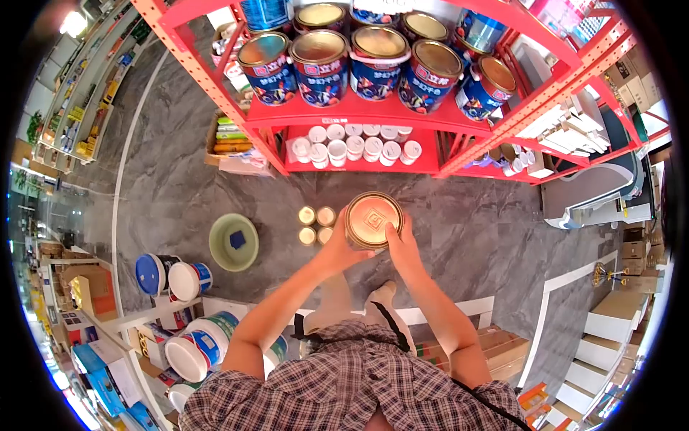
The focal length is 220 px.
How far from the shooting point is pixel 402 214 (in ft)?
1.388

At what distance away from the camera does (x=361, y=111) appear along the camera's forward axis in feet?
3.771

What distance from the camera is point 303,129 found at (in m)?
1.406

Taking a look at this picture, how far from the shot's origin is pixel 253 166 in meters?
1.304

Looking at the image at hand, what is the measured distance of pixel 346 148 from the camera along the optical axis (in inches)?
47.37

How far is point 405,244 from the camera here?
384mm

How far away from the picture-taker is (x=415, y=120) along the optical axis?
119.0 centimetres

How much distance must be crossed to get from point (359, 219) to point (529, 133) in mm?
915

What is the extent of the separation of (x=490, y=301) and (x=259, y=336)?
6.099 feet

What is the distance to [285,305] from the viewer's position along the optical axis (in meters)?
0.363

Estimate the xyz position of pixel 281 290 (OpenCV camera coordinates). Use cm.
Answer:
(-11.2, 14.9, 36.5)

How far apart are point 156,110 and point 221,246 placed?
2.057 meters

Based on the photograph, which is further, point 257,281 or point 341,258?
point 257,281

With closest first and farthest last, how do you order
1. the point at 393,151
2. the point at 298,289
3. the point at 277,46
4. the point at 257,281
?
the point at 298,289
the point at 277,46
the point at 393,151
the point at 257,281

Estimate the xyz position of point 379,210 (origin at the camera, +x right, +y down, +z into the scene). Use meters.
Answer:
(0.069, 0.004, 0.427)

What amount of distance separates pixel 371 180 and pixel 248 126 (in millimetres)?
931

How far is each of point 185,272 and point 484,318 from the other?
2312 millimetres

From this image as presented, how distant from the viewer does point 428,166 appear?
1.414 meters

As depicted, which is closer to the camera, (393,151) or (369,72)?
(369,72)

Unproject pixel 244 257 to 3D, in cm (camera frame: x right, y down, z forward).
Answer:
(-69.4, 35.1, 140.8)

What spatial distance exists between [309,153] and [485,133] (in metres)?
0.931

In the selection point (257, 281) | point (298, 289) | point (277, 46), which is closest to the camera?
point (298, 289)

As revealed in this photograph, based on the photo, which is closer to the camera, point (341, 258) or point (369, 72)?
point (341, 258)
